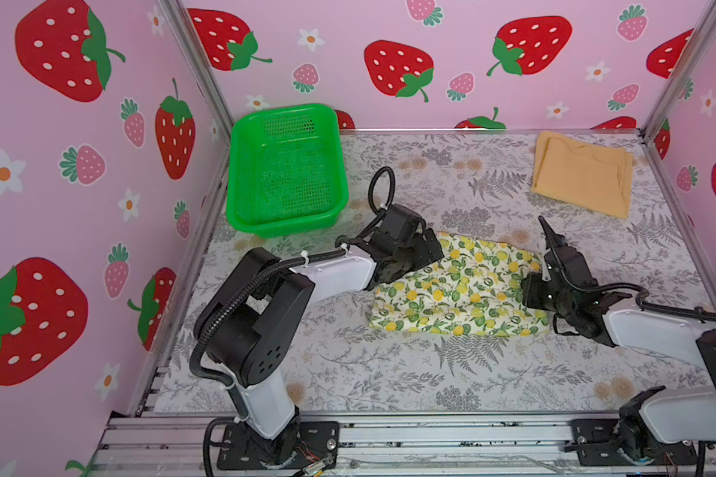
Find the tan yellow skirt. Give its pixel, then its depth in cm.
(599, 178), 112.0 cm
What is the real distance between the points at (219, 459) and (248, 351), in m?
0.426
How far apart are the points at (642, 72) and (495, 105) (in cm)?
38.4
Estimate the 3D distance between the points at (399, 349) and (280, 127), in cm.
66.5
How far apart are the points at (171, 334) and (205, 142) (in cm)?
48.1
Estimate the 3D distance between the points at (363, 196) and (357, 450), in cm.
54.4
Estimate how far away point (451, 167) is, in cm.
116.2
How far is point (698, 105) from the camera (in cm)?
106.2
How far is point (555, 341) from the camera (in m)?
0.873
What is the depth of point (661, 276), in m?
0.963
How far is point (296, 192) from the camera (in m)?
1.106
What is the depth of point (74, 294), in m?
0.705
